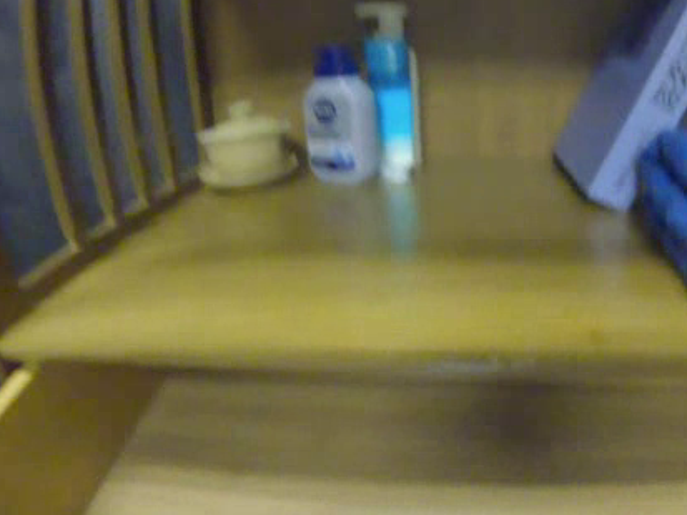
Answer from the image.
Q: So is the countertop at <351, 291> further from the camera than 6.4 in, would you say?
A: yes
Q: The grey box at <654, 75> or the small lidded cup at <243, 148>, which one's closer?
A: the grey box
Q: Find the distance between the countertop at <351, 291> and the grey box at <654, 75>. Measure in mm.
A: 259 mm
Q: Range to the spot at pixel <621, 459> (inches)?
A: 11.5 in
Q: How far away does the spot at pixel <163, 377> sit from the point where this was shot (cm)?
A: 40.2 cm
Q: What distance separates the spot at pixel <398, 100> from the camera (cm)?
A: 44.1 cm
